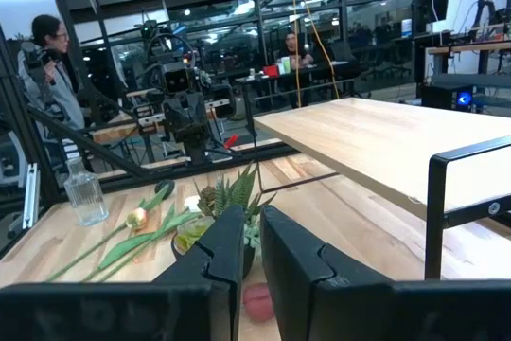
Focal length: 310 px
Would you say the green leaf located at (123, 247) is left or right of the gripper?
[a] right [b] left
[b] left
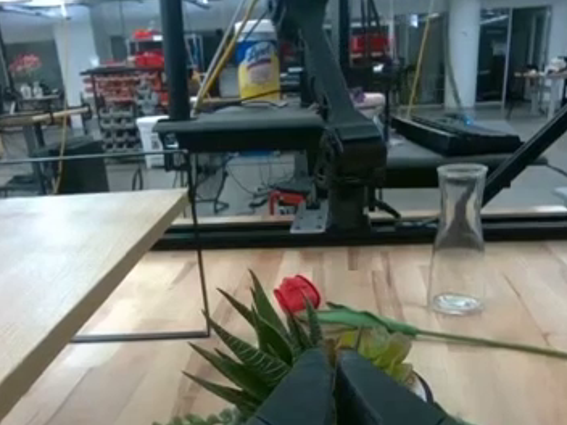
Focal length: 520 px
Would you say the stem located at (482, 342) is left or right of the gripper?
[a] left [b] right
[b] right
